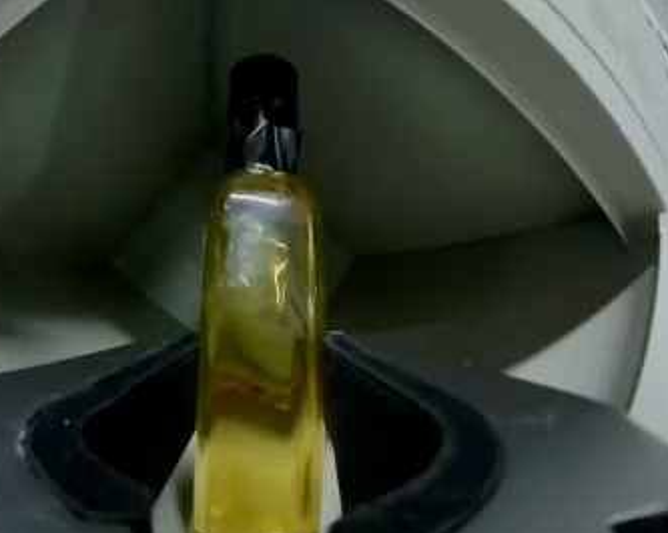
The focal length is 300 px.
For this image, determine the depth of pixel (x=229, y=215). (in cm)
The depth is 9.3 cm.
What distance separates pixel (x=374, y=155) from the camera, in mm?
About 227 mm.
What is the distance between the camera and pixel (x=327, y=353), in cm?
Around 10.1 cm.
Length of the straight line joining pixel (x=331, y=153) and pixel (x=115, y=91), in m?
About 0.183 m.
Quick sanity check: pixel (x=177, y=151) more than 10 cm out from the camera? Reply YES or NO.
YES
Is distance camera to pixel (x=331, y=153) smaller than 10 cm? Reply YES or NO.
NO
